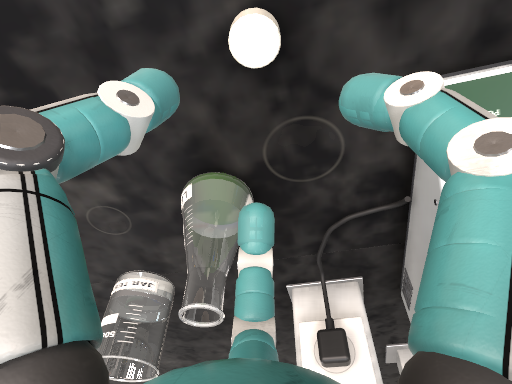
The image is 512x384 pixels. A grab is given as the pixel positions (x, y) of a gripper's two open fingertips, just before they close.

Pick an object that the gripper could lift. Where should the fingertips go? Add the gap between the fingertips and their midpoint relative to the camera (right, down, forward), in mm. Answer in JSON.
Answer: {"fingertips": [[215, 33], [294, 38]], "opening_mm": 59, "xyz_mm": [-1, -116, 241]}

